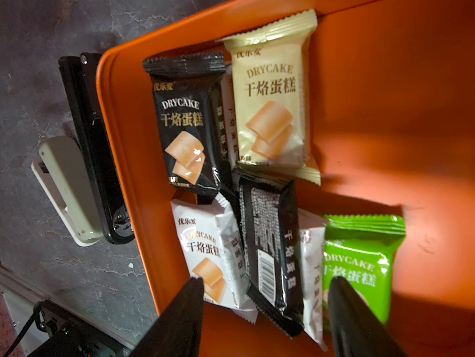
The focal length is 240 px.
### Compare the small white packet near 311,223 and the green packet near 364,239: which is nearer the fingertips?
The small white packet.

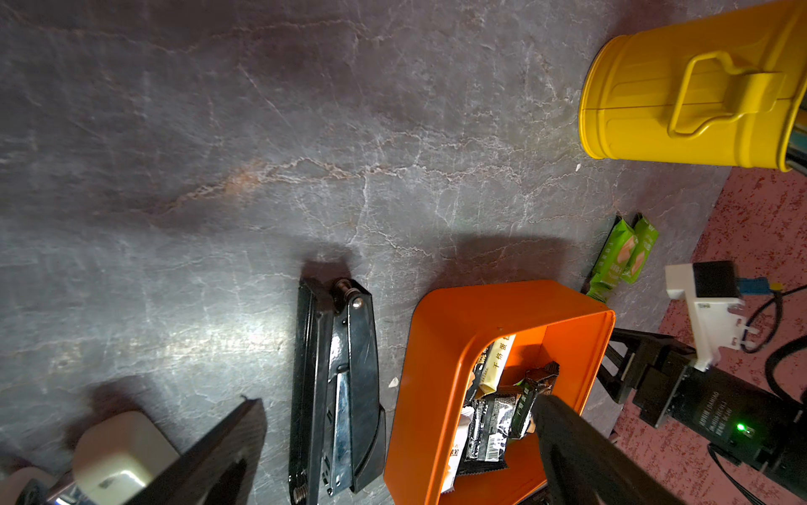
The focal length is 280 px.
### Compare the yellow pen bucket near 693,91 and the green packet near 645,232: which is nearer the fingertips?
The yellow pen bucket.

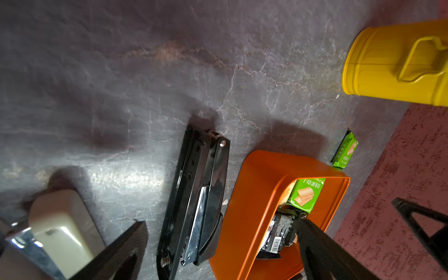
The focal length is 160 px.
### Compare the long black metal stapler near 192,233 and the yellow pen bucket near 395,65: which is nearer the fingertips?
The long black metal stapler.

